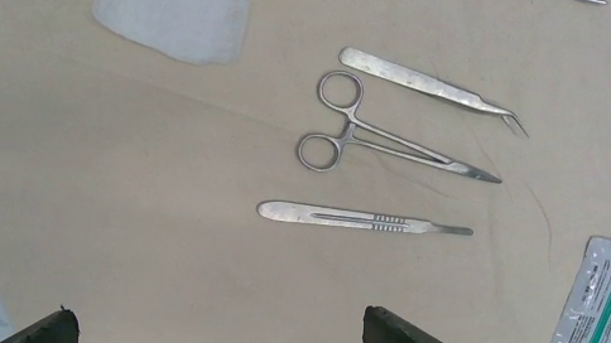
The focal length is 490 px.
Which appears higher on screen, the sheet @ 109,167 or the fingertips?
The sheet @ 109,167 is higher in the image.

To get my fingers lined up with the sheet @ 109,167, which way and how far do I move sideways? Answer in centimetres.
Looks like 6.9 cm left.

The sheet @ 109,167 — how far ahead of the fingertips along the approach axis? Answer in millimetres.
132 mm along the approach axis.

